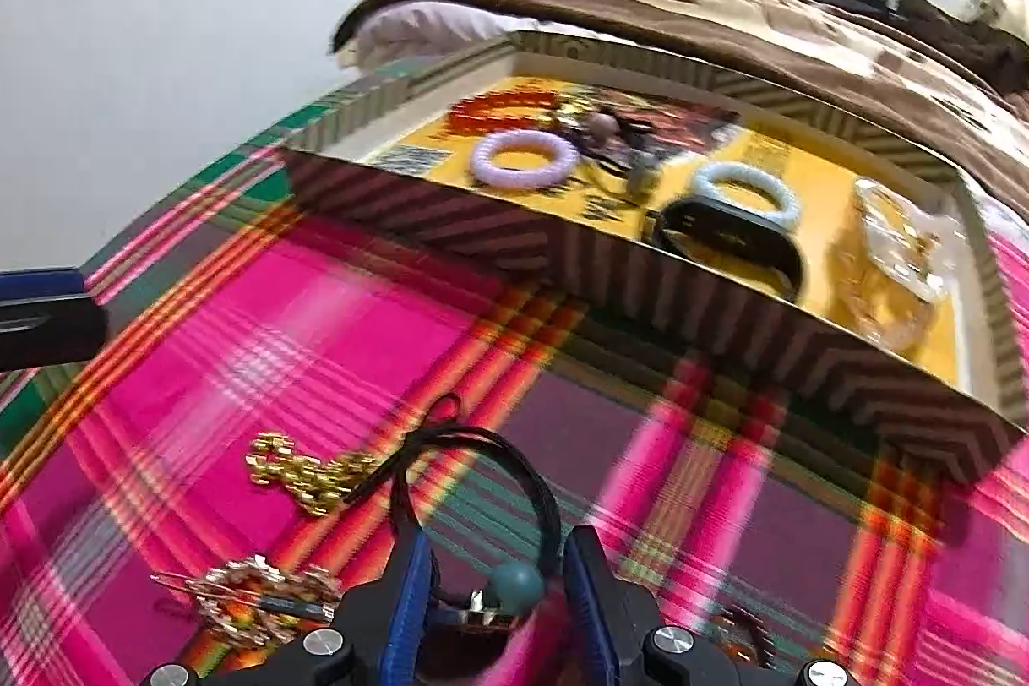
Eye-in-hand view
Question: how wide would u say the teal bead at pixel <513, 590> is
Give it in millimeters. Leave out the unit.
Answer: 13

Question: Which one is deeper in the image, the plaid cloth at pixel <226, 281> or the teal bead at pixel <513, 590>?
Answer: plaid cloth

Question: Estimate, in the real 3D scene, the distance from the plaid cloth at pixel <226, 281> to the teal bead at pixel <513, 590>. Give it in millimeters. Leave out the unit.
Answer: 181

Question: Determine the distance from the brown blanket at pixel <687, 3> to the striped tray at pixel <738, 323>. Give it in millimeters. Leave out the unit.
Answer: 885

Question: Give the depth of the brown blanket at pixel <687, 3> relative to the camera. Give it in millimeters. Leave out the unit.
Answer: 646

